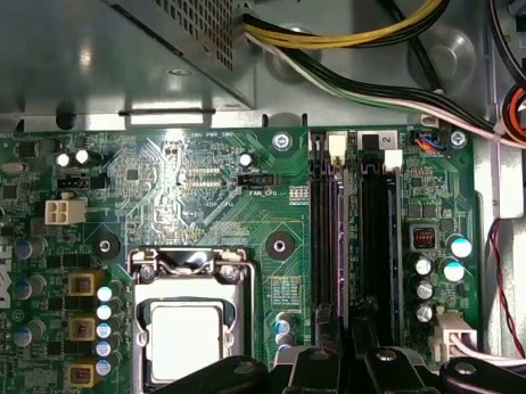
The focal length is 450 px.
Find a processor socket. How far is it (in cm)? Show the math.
Position in the image: (192, 294)
Edges: (134, 323), (253, 319)
Size in pixels = √((253 − 134)² + (323 − 319)²) = 119 px
Physical size ≈ 4.9 cm
Distance = focal length × physical size ÷ size in pixels = 450 × 4.9 ÷ 119 = 18.5 cm
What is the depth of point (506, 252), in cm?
19.4
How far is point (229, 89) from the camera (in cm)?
16.0
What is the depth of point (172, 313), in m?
0.183
